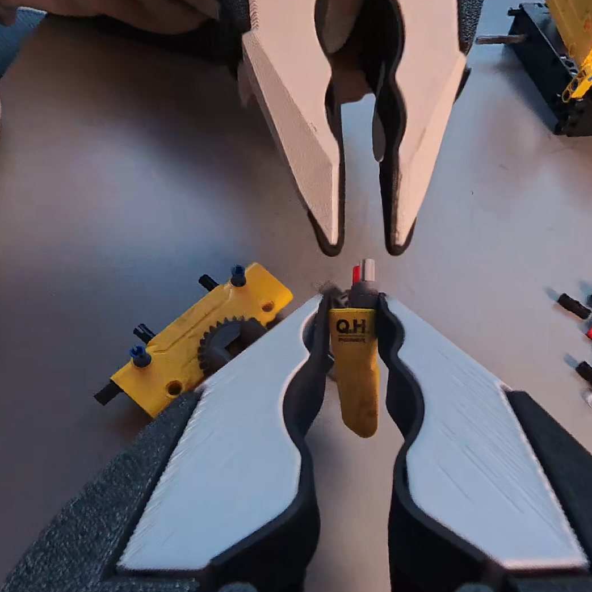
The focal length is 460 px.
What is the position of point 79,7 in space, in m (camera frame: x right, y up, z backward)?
(-0.120, 0.162, -0.305)

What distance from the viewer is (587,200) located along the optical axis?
0.248m

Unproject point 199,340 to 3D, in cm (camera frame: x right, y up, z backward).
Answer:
(-3.5, -1.9, -18.1)

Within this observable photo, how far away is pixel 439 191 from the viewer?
25.0 cm

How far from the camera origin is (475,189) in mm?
251

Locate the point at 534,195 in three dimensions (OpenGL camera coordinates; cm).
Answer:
(13.6, 5.5, -25.0)

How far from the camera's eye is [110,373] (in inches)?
7.45

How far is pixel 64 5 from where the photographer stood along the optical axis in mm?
305

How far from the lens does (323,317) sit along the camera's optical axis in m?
0.123

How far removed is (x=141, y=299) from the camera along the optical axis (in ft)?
0.686

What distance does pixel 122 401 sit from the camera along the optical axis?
18.3 cm

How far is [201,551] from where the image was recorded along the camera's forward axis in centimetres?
6.3
